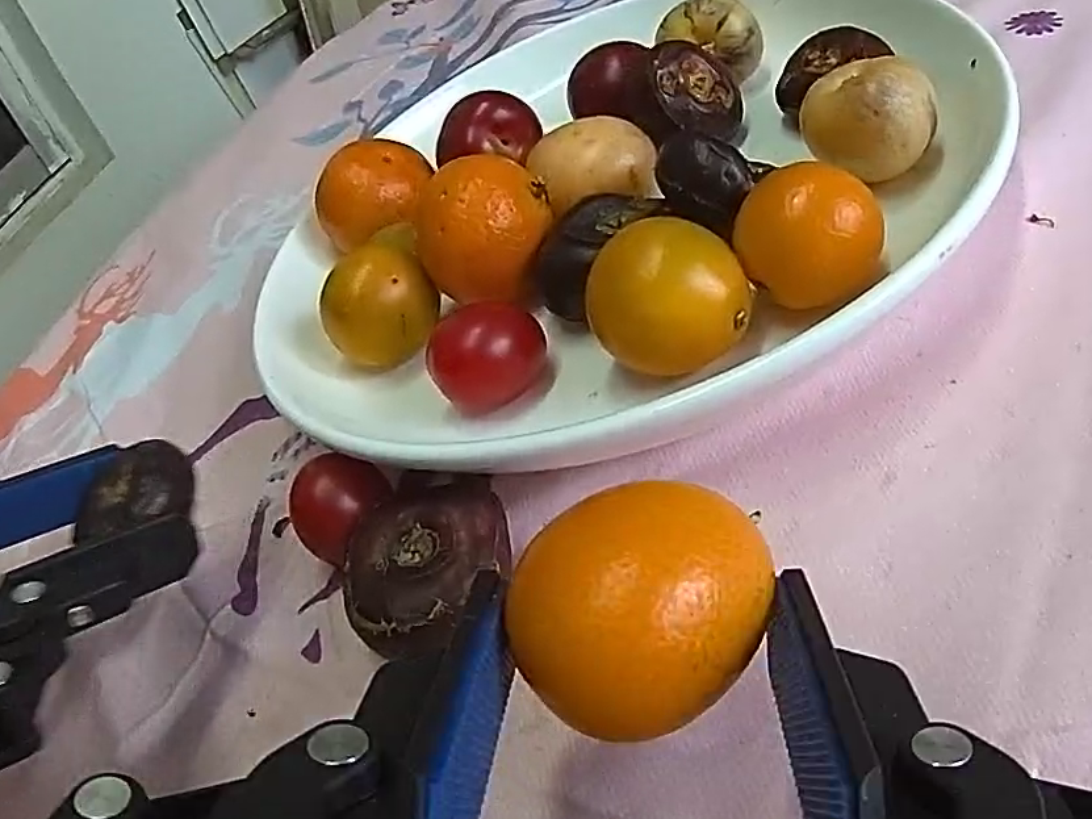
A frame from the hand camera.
What width must the gripper clear to close on the orange near [641, 593]? Round it. Write numbers in words.
Answer:
Four centimetres.
Please report the distance between the lens and the dark purple fruit near [576, 230]. Round it. Write numbers in words.
Answer:
Twenty-two centimetres.
